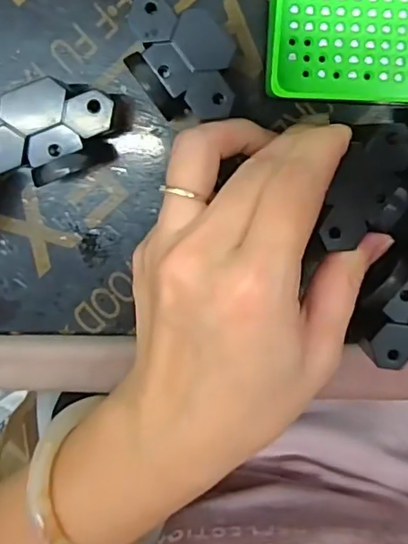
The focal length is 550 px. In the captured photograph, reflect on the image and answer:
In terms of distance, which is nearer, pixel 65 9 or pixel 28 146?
pixel 28 146

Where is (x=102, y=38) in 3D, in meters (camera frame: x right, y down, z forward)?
(-0.048, -0.110, 0.244)

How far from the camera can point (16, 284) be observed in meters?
0.272

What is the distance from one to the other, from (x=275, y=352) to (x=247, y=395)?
0.019 metres

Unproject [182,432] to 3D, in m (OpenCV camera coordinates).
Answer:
(-0.008, 0.056, 0.216)

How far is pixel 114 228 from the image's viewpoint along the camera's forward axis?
0.875 feet

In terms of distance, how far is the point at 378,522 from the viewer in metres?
0.292

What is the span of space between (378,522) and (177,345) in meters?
0.158

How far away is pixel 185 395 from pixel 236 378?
2.1cm

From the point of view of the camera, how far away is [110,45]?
24.5 cm

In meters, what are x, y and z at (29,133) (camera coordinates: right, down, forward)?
(-0.070, -0.057, 0.215)

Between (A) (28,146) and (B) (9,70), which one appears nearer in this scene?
(A) (28,146)

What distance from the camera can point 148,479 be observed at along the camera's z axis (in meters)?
0.227

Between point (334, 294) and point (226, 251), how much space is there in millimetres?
55

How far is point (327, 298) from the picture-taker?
0.732 ft

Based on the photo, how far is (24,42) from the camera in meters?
0.244

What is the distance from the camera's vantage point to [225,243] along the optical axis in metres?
0.195

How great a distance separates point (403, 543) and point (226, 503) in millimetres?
84

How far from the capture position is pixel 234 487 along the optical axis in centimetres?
31.6

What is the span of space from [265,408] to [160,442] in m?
0.042
